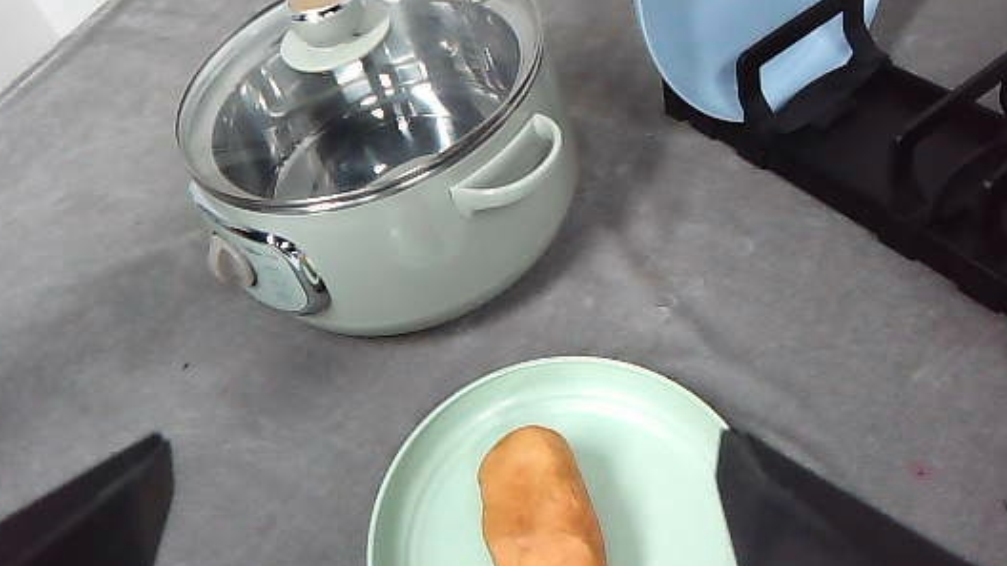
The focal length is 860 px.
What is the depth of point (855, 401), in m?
0.458
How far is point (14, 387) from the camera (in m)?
0.634
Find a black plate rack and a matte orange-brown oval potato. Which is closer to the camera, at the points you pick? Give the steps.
Black plate rack: at (931, 168), depth ≈ 52.5 cm
Matte orange-brown oval potato: at (540, 523), depth ≈ 40.3 cm
Compare the depths: 40.3 < 52.5
Answer: matte orange-brown oval potato
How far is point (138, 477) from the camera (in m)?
0.111
